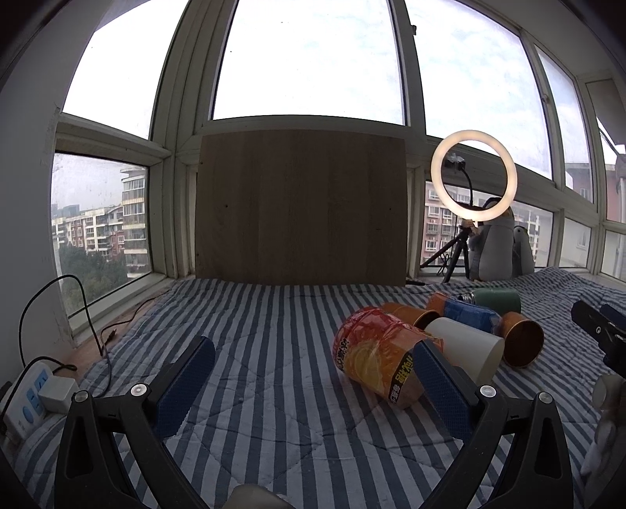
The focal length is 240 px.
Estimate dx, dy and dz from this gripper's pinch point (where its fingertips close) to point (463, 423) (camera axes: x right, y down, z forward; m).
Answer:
(0.049, 0.016, -0.075)

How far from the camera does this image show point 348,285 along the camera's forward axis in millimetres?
572

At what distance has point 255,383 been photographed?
24.5 cm

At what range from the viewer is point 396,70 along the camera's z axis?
1.833 ft

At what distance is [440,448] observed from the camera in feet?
0.481

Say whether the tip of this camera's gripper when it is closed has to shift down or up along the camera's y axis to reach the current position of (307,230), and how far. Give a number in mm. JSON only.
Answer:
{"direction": "up", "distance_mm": 123}

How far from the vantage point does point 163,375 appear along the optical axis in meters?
0.070

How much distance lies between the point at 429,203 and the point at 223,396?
74.0 centimetres

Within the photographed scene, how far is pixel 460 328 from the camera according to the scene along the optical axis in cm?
23.8

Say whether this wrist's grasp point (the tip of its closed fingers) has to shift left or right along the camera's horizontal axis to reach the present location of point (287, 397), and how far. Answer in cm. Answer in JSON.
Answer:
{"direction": "left", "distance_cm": 2.8}

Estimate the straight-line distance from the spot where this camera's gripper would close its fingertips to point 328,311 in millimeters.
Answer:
320

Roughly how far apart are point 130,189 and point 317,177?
493 millimetres

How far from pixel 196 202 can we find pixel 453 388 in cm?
64.6

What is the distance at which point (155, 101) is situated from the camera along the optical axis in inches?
18.32

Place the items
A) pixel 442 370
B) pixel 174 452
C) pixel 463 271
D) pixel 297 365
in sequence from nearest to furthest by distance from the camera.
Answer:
pixel 442 370 → pixel 174 452 → pixel 297 365 → pixel 463 271

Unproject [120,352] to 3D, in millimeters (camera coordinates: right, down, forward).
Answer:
(-284, 125, 253)

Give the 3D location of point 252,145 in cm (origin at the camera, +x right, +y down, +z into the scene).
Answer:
(-15.7, -31.2, 54.8)

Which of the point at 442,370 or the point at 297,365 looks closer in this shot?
the point at 442,370

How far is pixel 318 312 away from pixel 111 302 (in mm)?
456

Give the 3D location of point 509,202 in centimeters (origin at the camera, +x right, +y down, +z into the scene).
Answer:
(52.6, -17.3, 47.3)

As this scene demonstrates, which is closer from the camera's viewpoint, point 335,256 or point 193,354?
point 193,354

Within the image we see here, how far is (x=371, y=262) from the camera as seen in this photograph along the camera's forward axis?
23.61 inches

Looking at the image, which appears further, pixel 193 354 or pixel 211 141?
pixel 211 141

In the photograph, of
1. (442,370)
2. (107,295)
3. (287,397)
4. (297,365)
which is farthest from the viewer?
(107,295)

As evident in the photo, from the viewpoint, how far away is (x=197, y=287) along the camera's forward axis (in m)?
0.512

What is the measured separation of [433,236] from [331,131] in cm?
45.9

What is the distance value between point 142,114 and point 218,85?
9.94 inches
